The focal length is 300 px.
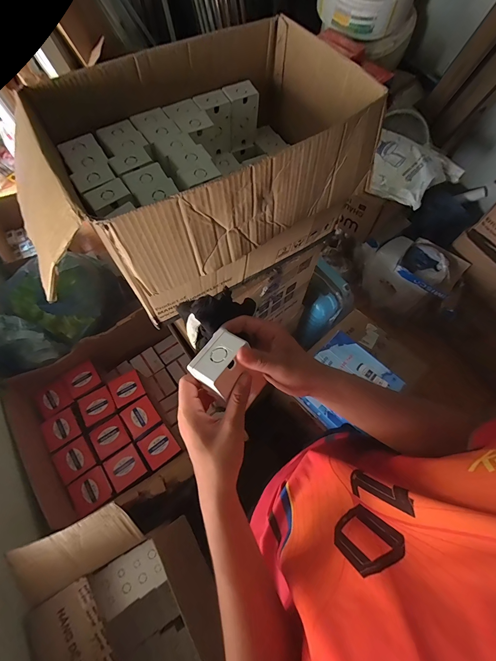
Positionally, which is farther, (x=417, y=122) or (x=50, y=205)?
(x=417, y=122)

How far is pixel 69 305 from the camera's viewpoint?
108.6cm

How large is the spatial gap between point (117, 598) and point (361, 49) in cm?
229.7

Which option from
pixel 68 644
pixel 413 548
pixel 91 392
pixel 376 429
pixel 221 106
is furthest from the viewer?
pixel 91 392

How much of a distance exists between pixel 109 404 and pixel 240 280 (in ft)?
2.76

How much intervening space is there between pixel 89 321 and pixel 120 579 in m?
0.81

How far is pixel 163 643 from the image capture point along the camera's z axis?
788 mm

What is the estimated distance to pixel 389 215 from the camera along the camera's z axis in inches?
53.75

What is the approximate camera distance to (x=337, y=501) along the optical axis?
354 millimetres

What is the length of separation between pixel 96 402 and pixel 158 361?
31.6cm

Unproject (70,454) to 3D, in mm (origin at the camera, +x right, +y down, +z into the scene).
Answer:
(-631, 442, 1061)

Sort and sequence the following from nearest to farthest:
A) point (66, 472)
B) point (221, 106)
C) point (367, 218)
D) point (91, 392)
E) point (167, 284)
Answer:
point (167, 284)
point (221, 106)
point (66, 472)
point (91, 392)
point (367, 218)

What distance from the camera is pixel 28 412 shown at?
3.552 feet

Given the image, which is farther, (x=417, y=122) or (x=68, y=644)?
(x=417, y=122)

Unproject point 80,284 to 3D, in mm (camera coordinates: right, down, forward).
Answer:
(-618, -168, 1099)

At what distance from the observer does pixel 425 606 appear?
198mm

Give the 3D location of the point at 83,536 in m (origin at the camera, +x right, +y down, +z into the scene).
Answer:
(-0.371, 0.463, 0.673)

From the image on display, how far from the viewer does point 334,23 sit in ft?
4.89

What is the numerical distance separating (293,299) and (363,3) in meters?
1.58

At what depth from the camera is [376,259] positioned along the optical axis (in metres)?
1.55

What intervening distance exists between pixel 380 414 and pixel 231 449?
202 millimetres

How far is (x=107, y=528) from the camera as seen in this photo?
688 mm

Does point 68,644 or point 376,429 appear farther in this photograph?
point 68,644
